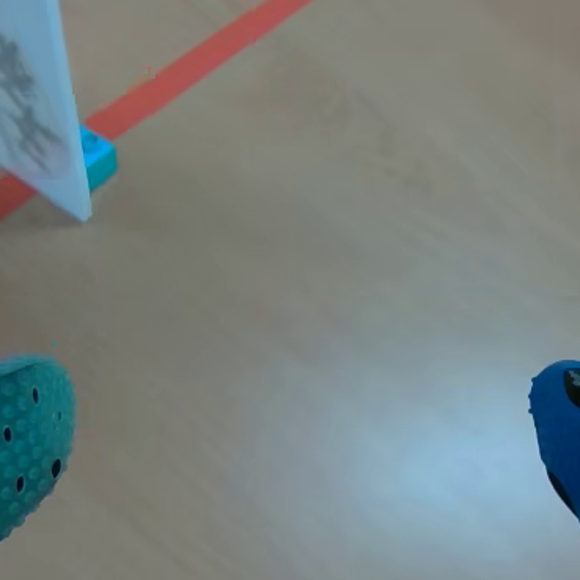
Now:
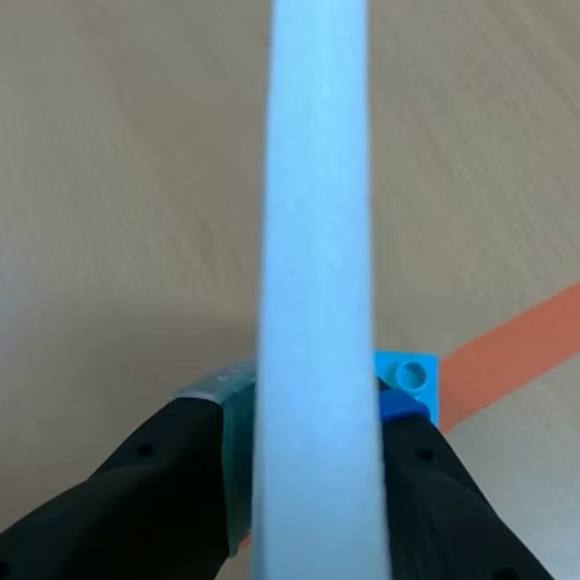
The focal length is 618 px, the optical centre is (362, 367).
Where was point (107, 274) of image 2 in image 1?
out of view
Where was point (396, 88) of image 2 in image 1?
out of view
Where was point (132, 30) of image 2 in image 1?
out of view
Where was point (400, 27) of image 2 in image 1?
out of view
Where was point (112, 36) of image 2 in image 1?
out of view
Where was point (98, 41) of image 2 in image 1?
out of view
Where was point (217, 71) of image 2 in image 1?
out of view
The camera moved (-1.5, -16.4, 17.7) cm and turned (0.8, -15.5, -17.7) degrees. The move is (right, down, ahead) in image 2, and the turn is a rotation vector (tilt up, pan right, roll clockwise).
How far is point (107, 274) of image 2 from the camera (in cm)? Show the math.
Match in image 1: out of view, so can't triangulate
Estimated depth: about 19.8 cm
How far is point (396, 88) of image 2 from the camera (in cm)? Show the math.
Match in image 1: out of view, so can't triangulate
Estimated depth: about 23.3 cm
